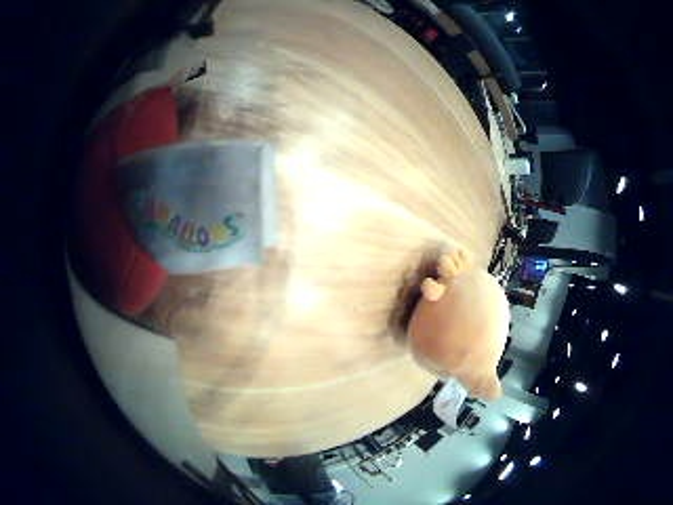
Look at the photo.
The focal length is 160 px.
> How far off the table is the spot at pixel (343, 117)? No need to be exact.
0.00 m.
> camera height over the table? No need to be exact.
0.09 m.
